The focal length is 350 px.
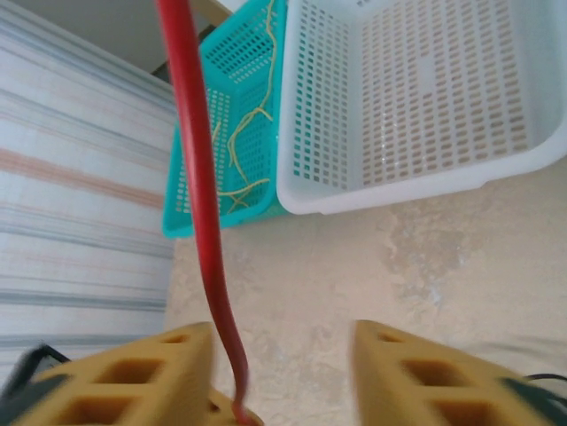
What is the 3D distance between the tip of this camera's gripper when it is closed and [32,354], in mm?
133

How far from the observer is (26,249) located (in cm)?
60.6

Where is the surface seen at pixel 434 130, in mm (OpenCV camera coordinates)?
(165, -86, 374)

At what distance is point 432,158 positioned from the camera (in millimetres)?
372

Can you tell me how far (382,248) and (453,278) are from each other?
0.082 m

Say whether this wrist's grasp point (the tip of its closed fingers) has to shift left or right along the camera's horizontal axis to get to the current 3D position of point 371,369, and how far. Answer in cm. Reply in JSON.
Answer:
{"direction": "right", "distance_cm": 1.8}

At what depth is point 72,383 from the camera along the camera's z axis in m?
0.062

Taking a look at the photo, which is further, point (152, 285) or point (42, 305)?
point (152, 285)

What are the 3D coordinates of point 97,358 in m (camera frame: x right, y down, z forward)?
(-0.038, 0.030, 0.071)

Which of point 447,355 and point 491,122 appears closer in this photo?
point 447,355

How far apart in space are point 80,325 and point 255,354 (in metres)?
0.375

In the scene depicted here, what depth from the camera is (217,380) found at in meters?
0.540

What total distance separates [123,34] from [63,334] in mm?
2791

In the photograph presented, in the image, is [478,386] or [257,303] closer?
[478,386]

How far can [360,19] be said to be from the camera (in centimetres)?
48.7

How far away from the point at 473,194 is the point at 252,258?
1.067 feet

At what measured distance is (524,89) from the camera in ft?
1.051

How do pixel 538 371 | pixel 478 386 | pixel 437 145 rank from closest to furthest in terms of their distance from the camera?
pixel 478 386 → pixel 538 371 → pixel 437 145

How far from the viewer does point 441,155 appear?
0.362 metres

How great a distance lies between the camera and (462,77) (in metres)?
0.365

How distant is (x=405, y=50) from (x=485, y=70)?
10.9cm

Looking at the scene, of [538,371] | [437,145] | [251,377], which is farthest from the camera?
[251,377]

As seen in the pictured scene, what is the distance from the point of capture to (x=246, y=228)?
57.5cm

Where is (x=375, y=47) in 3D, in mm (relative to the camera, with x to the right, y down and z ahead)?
(125, -217, 461)

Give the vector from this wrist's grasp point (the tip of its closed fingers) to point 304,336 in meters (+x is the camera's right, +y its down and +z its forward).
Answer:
(0.028, 0.126, 0.349)

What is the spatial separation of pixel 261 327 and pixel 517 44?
0.447 m

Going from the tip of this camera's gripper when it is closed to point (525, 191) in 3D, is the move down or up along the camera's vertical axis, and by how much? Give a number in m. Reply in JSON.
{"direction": "up", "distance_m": 0.051}
